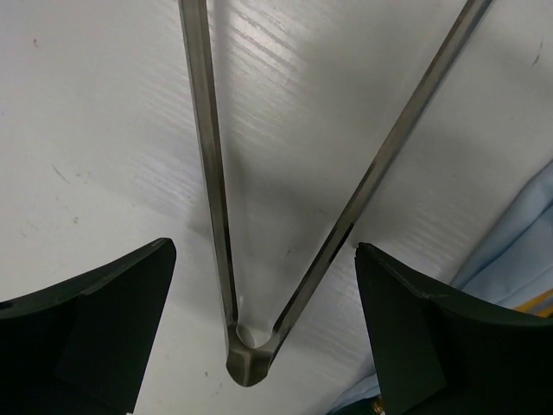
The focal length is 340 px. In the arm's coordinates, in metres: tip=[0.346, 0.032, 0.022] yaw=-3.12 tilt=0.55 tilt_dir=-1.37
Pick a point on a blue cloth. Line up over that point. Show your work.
Blue cloth: at (507, 271)
Spot straight below the gripper: (266, 238)
Offset right in the picture ≈ 0.103 m
Offset up in the picture ≈ -0.004 m
Picture right, in the arm's axes = (cos(yaw), sin(yaw)) = (cos(-3.12), sin(-3.12)) = (-1.000, -0.022)
Picture up, in the arm's axes = (-sin(yaw), cos(yaw)) = (0.022, -1.000)
Move = offset right × picture right + offset up × picture up = 0.103 × (-1.000, -0.022) + (-0.004) × (0.022, -1.000) = (-0.103, 0.002) m
Target = tip + move = (0.346, 0.032) + (-0.103, 0.002) = (0.243, 0.034) m
Length of the move = √((-0.103)² + 0.002²) = 0.103 m
Lined up before the move (within 0.02 m)? 0.103 ≥ 0.02, so no
